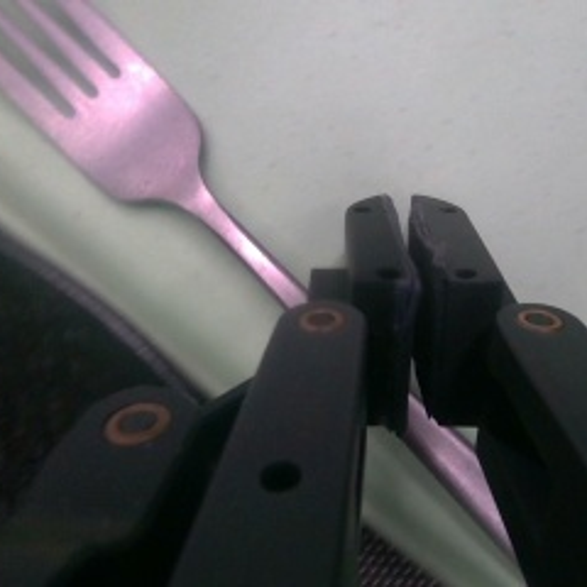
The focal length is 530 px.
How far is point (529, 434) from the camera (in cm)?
7.2
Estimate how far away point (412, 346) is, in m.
0.087
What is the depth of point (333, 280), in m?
0.093
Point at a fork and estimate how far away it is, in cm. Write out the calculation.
Pixel: (89, 91)
Endpoints: (86, 176), (174, 91)
Size in pixels = sqrt((174 - 86)**2 + (176 - 91)**2) = 122 px
True size ~ 2.5 cm
Depth = focal length * true size / size in pixels = 530 * 2.5 / 122 = 10.9 cm
